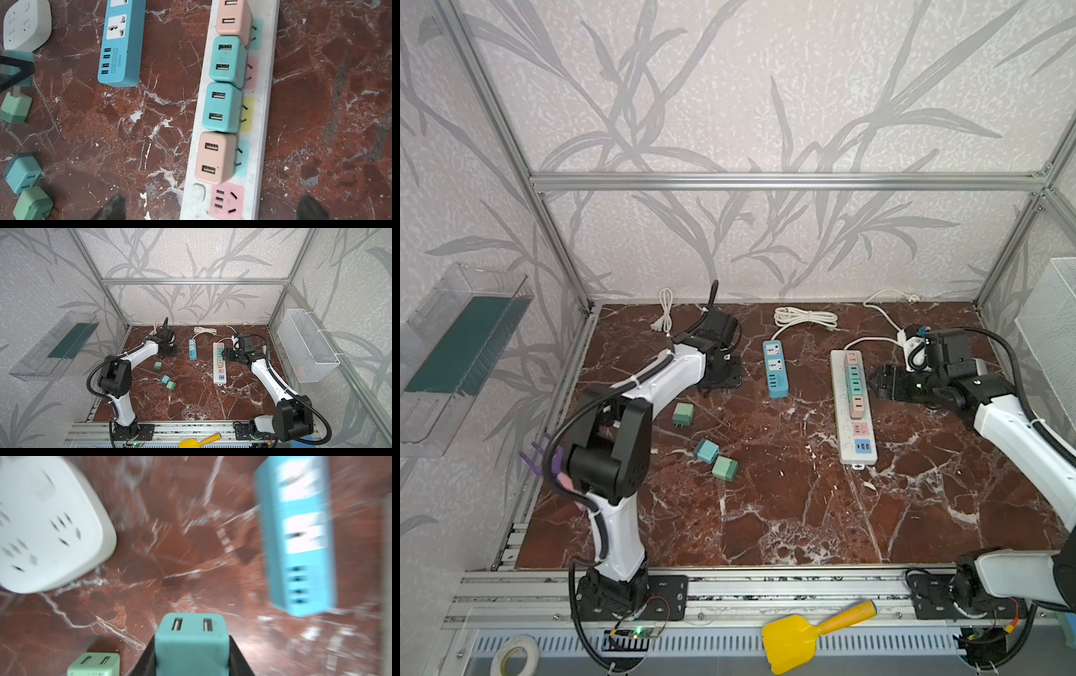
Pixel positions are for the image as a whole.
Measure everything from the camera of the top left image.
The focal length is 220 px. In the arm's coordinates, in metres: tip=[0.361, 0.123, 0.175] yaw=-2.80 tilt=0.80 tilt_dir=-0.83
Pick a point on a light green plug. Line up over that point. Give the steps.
Light green plug: at (16, 110)
Going straight down, the gripper lands at: (258, 168)
Error right in the picture ≈ -0.412 m
Error up in the picture ≈ 0.078 m
Picture right, in the arm's axes = (cos(yaw), sin(yaw)) = (cos(-2.80), sin(-2.80)) = (-0.942, -0.335)
Picture up, in the arm's axes = (-sin(yaw), cos(yaw)) = (0.335, -0.942)
Move = error right * picture right + error up * picture up = -0.412 * (-0.942, -0.335) + 0.078 * (0.335, -0.942) = (0.414, 0.065) m
Target = tip + move = (0.361, 0.123) + (0.414, 0.065) = (0.775, 0.188) m
Length of the move = sqrt(0.414^2 + 0.065^2) = 0.419 m
Lined up before the move (within 0.02 m)? 0.419 >= 0.02, so no
